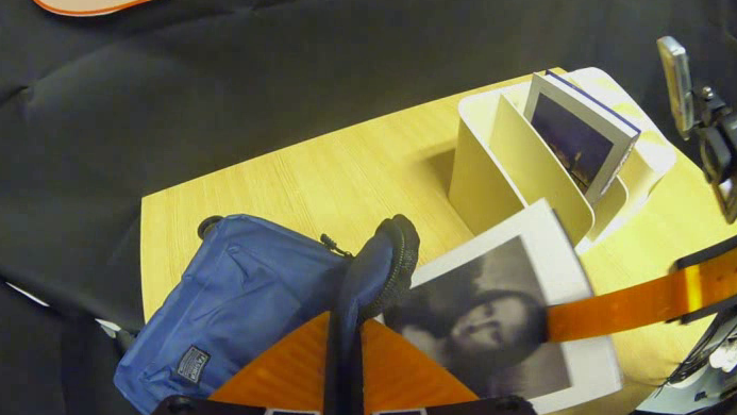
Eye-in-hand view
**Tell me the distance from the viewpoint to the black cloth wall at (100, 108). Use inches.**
approximately 14.6 in

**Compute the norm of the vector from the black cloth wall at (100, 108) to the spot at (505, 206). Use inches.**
approximately 23.5 in

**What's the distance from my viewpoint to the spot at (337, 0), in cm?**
approximately 39.8 cm

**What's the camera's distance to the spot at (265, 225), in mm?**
approximately 405 mm

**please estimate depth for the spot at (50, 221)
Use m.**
approximately 0.415 m

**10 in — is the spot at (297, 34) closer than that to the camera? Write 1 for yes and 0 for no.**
0

